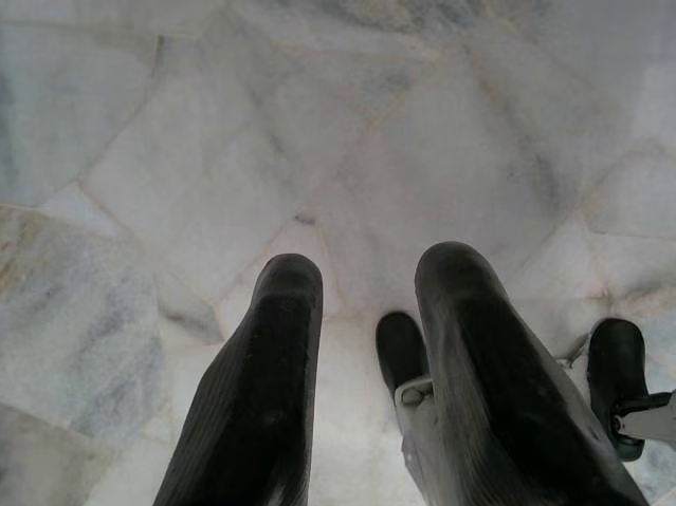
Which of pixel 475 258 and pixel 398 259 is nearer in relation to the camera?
pixel 475 258

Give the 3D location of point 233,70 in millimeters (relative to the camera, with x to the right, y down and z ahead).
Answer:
(-172, -302, 695)

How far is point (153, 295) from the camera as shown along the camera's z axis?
694mm

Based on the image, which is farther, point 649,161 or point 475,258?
point 649,161

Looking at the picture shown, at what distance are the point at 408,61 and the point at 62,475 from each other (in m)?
0.883

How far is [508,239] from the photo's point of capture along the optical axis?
641 mm

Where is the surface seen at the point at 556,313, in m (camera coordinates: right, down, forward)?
(0.329, 0.090, 0.630)

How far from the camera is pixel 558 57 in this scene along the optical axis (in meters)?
0.646

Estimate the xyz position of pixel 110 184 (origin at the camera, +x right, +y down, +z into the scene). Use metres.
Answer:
(-0.381, -0.116, 0.709)

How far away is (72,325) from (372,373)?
19.88 inches

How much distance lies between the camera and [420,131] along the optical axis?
2.167 ft

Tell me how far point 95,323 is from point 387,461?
20.56 inches

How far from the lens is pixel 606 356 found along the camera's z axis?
0.600 m

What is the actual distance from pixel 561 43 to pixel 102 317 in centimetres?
85.6

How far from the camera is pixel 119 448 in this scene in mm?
693

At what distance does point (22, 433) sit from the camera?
0.711m

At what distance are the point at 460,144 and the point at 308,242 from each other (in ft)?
0.926

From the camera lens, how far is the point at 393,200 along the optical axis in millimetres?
660

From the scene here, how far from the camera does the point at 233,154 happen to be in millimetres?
688

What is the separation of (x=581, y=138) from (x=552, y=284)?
22.7cm

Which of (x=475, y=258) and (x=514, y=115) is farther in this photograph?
(x=514, y=115)
